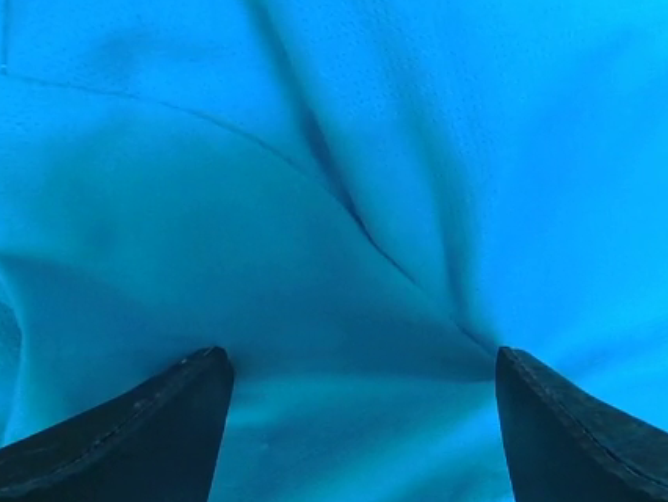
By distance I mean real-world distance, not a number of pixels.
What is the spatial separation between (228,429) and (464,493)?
0.214ft

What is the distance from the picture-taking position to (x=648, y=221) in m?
0.152

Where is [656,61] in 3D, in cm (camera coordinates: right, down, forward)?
(7.5, -4.4, 14.0)

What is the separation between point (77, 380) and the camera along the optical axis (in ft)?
0.467

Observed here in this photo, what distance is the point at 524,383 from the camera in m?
0.118

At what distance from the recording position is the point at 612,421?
90 millimetres

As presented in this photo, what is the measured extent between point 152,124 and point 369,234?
5.2cm

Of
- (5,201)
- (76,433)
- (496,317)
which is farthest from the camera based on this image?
(496,317)

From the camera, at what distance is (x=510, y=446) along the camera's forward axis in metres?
0.132

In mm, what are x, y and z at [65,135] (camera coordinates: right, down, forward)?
(-53, -23, 129)

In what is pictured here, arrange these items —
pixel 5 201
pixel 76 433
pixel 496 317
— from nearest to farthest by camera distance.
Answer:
pixel 76 433 < pixel 5 201 < pixel 496 317

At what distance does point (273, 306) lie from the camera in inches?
5.73

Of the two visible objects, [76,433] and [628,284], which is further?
[628,284]

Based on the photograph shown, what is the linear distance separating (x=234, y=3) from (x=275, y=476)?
0.358 ft

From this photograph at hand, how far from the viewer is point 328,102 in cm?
13.1

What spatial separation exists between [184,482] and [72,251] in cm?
5.4

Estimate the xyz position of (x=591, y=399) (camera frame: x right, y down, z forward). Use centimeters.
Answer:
(4.5, 2.6, 10.1)

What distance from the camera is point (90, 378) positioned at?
0.143m

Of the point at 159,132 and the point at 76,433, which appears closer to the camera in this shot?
the point at 76,433

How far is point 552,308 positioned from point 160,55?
0.108m

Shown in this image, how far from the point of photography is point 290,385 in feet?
0.500

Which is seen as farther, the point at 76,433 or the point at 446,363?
the point at 446,363

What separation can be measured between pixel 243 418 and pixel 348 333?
0.112 feet
